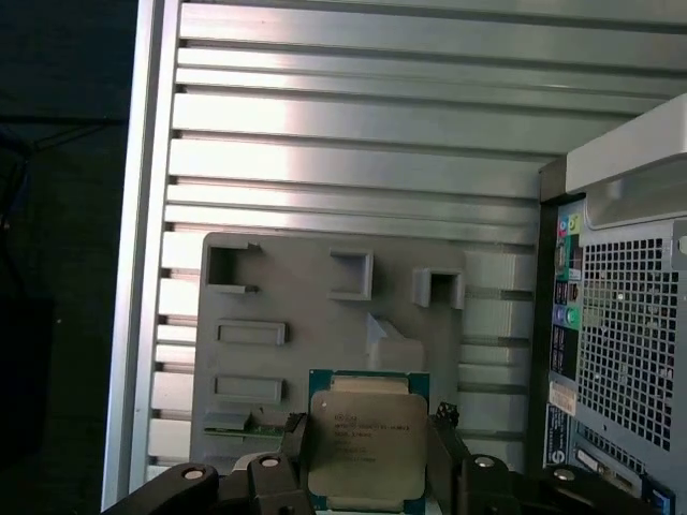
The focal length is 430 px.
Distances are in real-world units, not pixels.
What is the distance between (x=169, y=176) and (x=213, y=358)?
160 mm

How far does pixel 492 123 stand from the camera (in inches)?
14.19

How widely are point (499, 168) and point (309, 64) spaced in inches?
7.28

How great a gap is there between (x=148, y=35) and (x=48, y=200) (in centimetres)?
105.8

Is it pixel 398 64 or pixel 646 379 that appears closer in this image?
pixel 646 379

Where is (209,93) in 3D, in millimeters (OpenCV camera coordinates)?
(-114, -146, 365)

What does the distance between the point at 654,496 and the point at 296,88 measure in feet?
1.203

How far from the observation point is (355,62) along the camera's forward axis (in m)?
0.363

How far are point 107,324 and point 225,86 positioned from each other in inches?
40.49

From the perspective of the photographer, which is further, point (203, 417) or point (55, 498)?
point (55, 498)

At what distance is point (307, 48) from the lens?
36.4 centimetres

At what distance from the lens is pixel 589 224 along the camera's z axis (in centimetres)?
29.7

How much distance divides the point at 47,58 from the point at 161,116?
1.191 m

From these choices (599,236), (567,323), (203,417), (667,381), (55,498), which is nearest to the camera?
(667,381)

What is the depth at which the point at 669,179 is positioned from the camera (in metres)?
0.231

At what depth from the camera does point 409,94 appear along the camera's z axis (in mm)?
362

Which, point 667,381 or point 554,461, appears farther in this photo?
point 554,461

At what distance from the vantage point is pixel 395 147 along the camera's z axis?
362 mm

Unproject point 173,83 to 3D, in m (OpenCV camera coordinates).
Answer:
(-0.145, -0.155, 0.363)

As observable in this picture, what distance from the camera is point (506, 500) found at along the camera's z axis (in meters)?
0.092

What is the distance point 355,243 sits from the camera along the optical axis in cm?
35.7

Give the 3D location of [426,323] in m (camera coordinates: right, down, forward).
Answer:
(0.070, 0.050, 0.353)

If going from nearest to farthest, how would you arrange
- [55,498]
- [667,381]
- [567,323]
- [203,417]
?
1. [667,381]
2. [567,323]
3. [203,417]
4. [55,498]
